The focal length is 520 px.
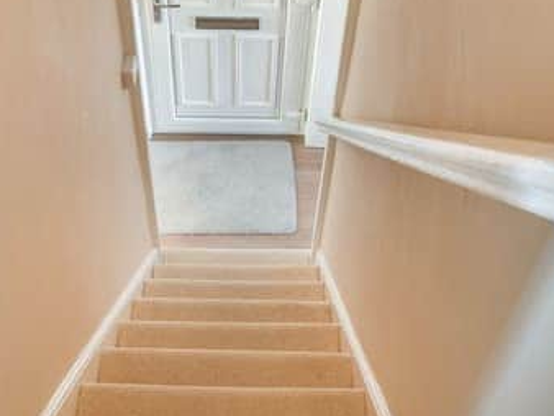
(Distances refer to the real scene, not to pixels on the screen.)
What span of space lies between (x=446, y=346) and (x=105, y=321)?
54.8 inches

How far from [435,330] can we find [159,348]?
1336 mm

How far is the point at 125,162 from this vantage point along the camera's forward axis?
7.90 ft

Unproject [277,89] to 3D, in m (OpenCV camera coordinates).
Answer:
(0.00, -0.99, 4.26)

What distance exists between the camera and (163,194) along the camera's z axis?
391cm

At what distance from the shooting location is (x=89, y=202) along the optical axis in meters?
1.81

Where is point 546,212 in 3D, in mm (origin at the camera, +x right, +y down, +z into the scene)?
(243, 3, 493)

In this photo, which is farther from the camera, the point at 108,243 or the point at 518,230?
the point at 108,243

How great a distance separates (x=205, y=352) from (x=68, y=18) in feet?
4.11

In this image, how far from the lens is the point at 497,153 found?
2.00 feet

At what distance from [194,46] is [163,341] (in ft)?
8.43

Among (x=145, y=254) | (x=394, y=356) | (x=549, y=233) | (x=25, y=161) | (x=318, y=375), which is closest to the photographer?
(x=549, y=233)

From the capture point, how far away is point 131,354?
190cm

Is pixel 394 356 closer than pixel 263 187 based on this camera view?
Yes

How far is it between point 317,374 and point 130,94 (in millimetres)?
1542

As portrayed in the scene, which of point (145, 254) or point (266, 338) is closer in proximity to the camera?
point (266, 338)

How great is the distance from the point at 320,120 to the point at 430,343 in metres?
1.41

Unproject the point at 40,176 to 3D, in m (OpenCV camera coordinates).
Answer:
(-0.63, -0.09, 1.32)

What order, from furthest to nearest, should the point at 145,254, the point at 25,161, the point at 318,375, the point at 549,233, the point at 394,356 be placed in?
the point at 145,254 > the point at 318,375 > the point at 394,356 > the point at 25,161 > the point at 549,233

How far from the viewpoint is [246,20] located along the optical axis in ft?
12.6

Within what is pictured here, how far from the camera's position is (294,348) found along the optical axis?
212 centimetres

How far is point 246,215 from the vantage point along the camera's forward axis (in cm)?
380

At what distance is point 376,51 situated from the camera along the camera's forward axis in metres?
1.92
